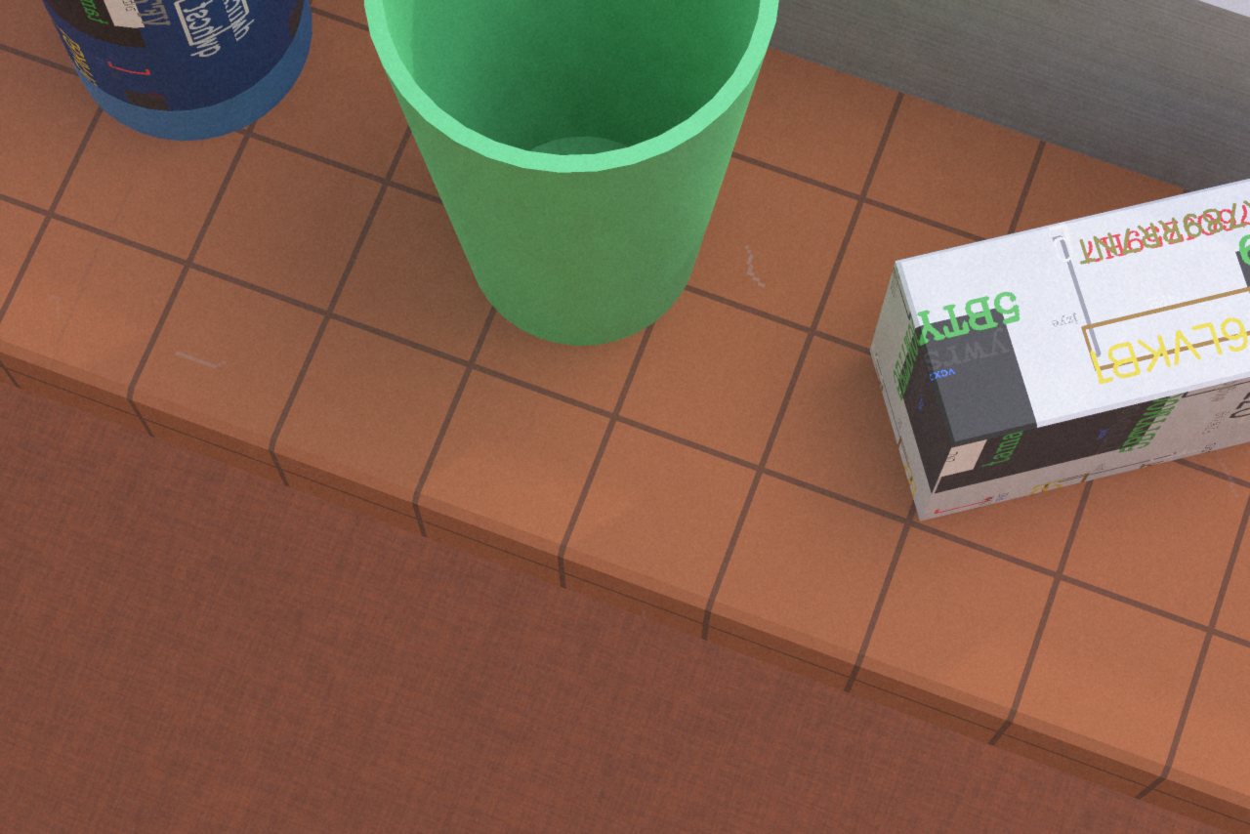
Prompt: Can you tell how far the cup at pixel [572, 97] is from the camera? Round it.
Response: Approximately 20in.

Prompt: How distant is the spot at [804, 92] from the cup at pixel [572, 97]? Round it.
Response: Approximately 2in.

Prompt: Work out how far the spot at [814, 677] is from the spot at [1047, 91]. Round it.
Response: Approximately 5in.

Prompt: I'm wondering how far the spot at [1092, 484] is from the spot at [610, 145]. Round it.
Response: Approximately 5in.

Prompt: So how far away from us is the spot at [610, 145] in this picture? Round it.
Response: Approximately 20in.

